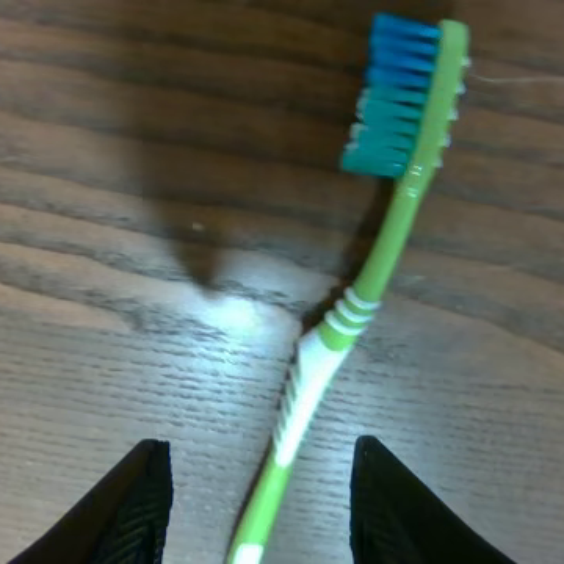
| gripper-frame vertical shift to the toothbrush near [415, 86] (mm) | up 63 |
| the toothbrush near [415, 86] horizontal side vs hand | right |
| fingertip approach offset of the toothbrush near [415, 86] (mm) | 38 |
